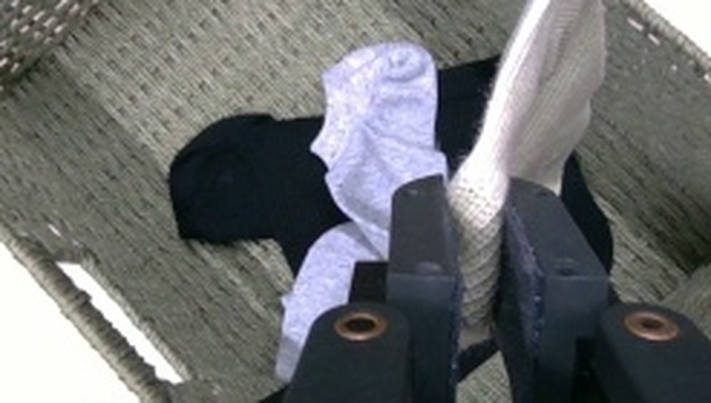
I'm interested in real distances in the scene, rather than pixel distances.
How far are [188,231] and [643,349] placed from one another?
32.7 cm

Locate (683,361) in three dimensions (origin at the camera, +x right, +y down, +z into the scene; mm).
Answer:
(34, 17, 62)

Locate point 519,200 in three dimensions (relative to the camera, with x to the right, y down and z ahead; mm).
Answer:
(27, 0, 101)

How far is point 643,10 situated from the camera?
0.25m

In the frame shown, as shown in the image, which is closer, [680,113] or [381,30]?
[680,113]

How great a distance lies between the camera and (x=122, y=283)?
1.078ft

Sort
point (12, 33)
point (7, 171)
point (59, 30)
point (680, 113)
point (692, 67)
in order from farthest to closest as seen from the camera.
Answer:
point (59, 30), point (12, 33), point (7, 171), point (680, 113), point (692, 67)

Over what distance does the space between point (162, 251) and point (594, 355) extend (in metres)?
0.34

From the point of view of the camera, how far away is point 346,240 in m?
0.34

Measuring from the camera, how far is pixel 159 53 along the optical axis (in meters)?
0.40

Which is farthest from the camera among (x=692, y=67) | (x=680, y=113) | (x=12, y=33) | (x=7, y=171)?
(x=12, y=33)

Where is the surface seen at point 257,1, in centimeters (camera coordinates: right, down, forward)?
(-6.0, -12.5, 39.4)

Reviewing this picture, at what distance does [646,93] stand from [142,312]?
0.27 meters

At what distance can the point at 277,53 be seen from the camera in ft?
1.27

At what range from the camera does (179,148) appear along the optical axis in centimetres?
39.1

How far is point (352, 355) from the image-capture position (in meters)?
0.07

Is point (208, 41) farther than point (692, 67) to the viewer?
Yes

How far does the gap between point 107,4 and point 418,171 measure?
22.7cm

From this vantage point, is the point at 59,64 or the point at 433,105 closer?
the point at 433,105

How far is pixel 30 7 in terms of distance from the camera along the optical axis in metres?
0.37

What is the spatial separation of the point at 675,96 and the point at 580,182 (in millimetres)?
83

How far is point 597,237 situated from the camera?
1.110 ft

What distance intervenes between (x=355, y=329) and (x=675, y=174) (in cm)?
31.6
